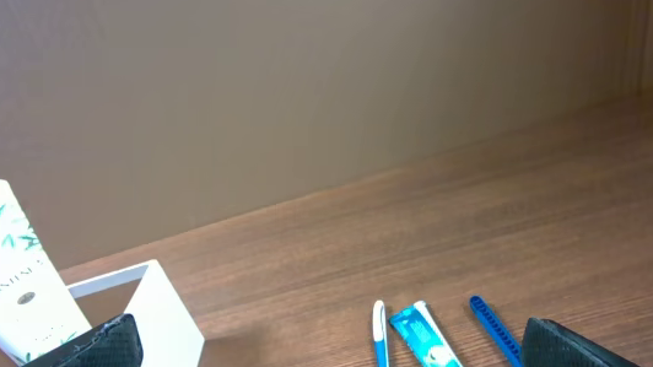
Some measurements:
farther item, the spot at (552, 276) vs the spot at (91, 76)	spot at (91, 76)
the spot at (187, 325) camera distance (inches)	14.5
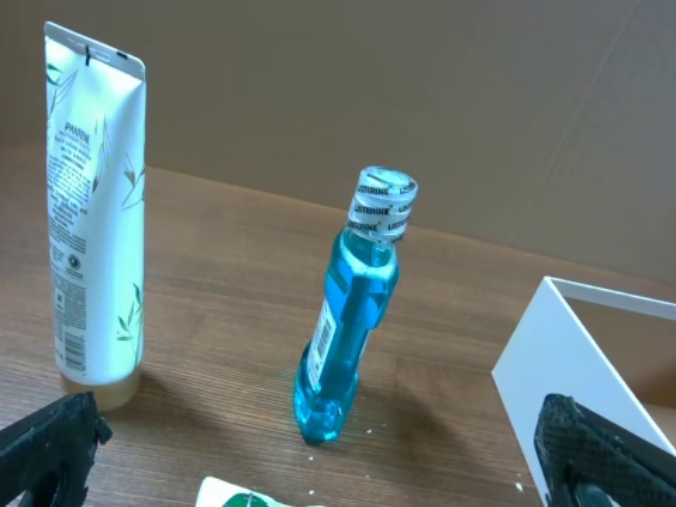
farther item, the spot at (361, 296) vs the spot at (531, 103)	spot at (531, 103)
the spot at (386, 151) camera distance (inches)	23.2
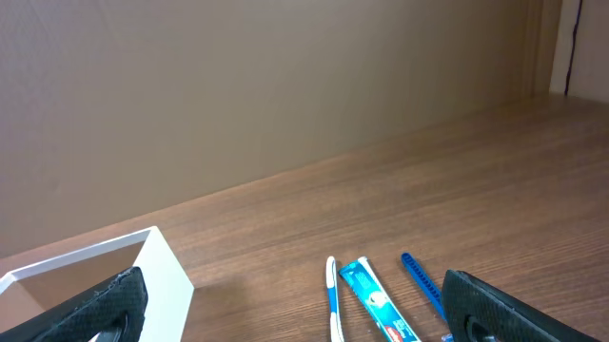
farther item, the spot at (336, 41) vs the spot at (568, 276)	spot at (336, 41)
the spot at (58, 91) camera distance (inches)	20.8
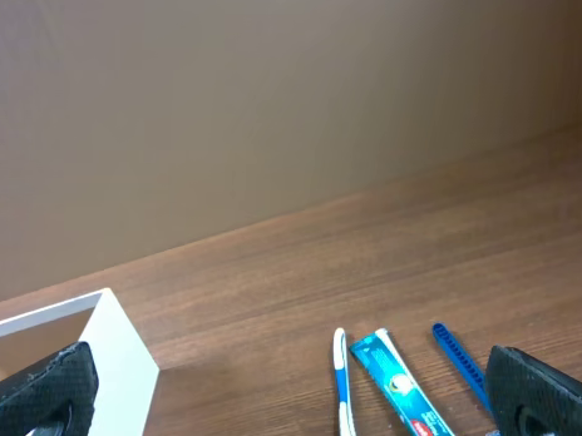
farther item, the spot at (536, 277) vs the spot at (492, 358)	spot at (536, 277)
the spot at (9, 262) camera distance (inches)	25.0
